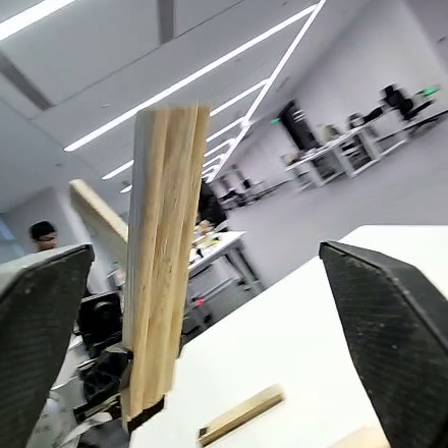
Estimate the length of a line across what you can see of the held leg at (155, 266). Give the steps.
Real span ≈ 4.1 cm
Edge pixels: (124, 263), (187, 270)
Span in the image = √((187 - 124)² + (270 - 263)²) = 63 px
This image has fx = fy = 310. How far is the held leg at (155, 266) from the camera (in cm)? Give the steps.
Distance from the camera = focal length × real span / span in the image = 310 × 4.1 / 63 = 20.2 cm
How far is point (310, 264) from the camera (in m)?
0.799
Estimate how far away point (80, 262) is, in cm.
8.9
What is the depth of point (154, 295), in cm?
19.9
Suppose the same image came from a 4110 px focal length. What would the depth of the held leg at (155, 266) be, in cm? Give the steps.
Distance from the camera = focal length × real span / span in the image = 4110 × 4.1 / 63 = 267.5 cm
